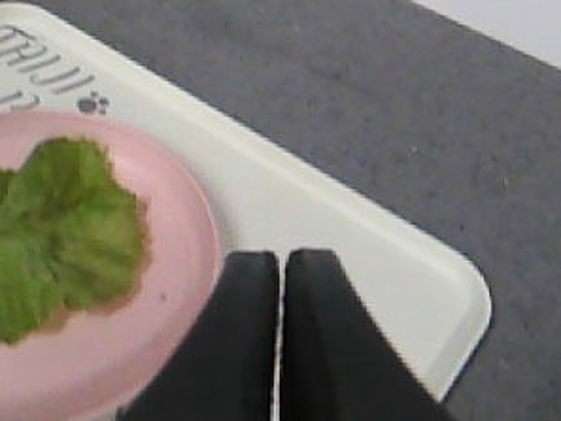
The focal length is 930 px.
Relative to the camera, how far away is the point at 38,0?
64.5cm

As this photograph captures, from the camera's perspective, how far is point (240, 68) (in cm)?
62.9

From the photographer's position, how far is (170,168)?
20.71 inches

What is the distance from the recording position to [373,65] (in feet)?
2.138

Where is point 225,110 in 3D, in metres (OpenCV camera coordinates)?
(-0.036, -0.065, 0.600)

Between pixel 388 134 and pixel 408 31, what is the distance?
114 mm

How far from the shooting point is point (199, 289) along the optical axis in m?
0.490

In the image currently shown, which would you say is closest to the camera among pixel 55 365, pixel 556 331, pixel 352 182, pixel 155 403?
pixel 155 403

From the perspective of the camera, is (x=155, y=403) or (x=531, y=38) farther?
(x=531, y=38)

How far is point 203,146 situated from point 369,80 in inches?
5.47

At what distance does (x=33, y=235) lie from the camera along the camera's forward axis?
48.3 centimetres

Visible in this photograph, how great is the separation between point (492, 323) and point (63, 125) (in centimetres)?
26.6

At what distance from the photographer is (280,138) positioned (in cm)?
59.1

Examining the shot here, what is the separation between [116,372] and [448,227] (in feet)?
0.710

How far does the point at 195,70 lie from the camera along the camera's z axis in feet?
2.036

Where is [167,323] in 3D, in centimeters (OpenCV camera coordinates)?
(-5.8, 5.7, 48.5)

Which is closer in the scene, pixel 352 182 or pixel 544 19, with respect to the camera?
pixel 352 182

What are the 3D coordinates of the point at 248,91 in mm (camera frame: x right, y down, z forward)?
(-22, -79, 615)

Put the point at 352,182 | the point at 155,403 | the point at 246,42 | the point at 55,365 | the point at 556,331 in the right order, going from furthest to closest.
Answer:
the point at 246,42 → the point at 352,182 → the point at 556,331 → the point at 55,365 → the point at 155,403

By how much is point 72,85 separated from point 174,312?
18.3 centimetres

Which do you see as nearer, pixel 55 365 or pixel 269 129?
pixel 55 365

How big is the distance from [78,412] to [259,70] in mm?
276

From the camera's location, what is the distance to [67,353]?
0.469 meters
